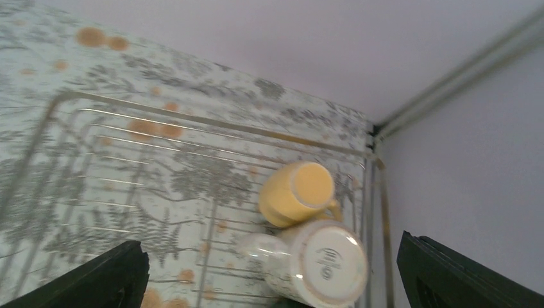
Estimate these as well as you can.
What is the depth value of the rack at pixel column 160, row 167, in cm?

I'd say 40.0 centimetres.

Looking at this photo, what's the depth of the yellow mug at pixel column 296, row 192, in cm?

Its depth is about 30.4 centimetres.

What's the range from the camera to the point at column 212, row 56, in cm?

Looks like 47.7 centimetres.

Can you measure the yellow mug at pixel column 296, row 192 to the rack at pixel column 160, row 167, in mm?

Just about 214 millimetres.

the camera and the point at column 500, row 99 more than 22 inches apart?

no

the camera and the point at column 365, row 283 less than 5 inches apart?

no

